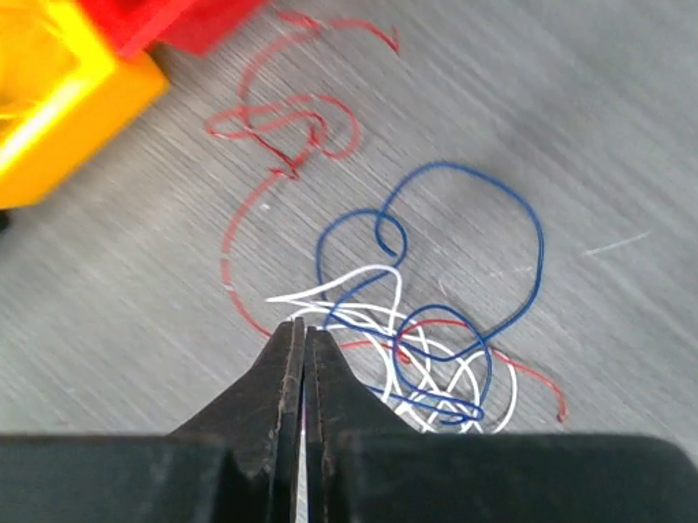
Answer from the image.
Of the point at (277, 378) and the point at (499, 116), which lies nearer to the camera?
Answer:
the point at (277, 378)
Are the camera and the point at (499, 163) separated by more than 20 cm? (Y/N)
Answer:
Y
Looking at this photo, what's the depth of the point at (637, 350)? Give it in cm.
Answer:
28 cm
